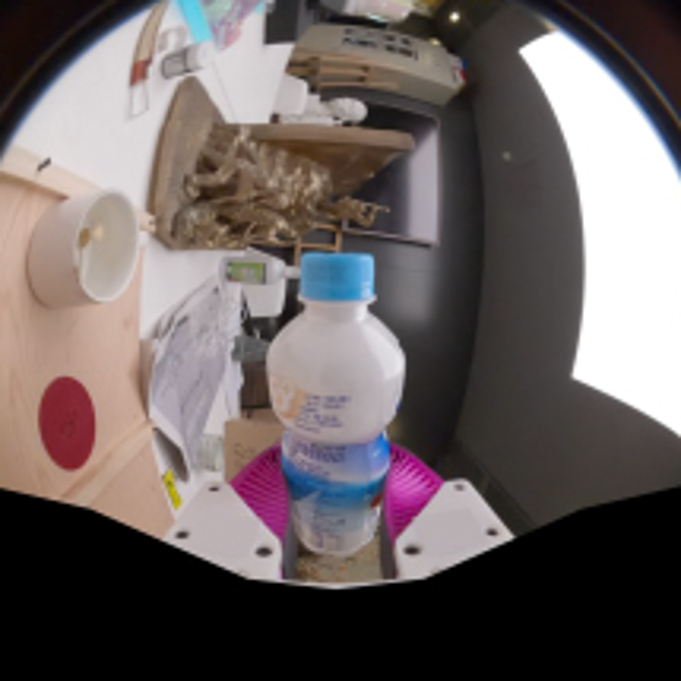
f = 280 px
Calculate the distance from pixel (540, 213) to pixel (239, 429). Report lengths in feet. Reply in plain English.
8.0 ft
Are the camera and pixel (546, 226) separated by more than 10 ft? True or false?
False
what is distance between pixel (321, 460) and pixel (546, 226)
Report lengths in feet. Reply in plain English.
7.7 ft
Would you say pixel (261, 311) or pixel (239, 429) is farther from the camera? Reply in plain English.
The farther one is pixel (261, 311).
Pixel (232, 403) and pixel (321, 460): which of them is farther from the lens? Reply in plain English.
Pixel (232, 403), by depth.
